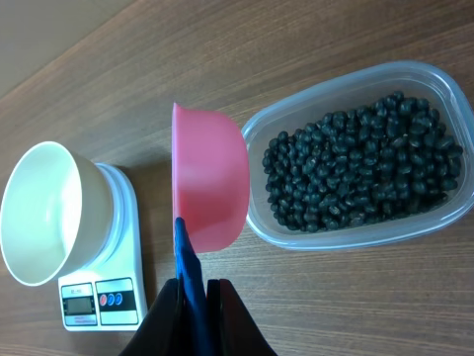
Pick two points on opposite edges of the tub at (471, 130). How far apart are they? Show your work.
Actual size ≈ 12.1 cm
Opposite edges: (340, 77), (382, 244)
Apparent size = √((382 − 340)² + (244 − 77)²) = 172 px
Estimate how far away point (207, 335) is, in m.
0.072
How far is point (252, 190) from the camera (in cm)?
27.5
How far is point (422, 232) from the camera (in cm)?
19.8
